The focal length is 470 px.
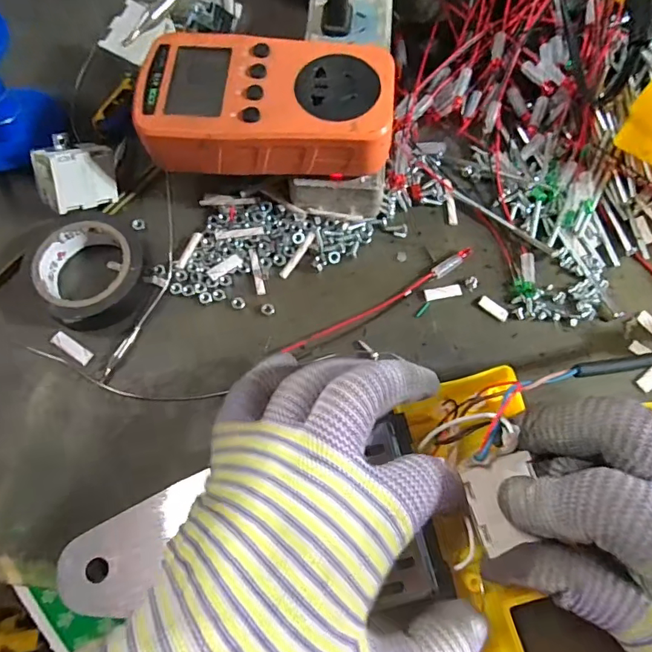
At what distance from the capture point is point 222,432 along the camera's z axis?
0.199 metres

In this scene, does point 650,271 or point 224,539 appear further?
point 650,271

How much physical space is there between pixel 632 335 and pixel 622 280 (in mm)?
34

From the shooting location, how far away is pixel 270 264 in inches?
10.76

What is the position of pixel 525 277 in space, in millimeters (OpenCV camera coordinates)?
(117, -28, 274)

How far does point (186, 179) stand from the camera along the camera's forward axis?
0.277 metres

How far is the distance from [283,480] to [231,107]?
0.580ft

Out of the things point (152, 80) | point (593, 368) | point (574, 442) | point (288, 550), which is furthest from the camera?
point (152, 80)

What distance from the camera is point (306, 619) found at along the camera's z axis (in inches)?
5.79

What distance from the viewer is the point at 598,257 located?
280 mm

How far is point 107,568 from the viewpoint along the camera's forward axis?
8.07 inches

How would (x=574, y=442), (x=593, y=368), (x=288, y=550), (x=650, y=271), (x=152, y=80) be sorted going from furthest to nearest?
(x=650, y=271) > (x=152, y=80) > (x=593, y=368) > (x=574, y=442) > (x=288, y=550)

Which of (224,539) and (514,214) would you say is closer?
(224,539)

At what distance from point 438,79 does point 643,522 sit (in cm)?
27.9

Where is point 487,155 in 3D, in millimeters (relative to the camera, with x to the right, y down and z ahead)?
(104, -110, 301)

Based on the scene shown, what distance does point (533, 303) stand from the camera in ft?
0.881

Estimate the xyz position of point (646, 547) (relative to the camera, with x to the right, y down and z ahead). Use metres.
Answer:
(0.095, 0.065, 0.138)

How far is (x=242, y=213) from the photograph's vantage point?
0.915 feet

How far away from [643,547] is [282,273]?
0.203m

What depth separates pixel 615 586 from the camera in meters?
0.169

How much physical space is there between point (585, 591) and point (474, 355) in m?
0.121

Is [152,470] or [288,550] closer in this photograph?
[288,550]

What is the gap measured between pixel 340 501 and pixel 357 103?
7.17 inches
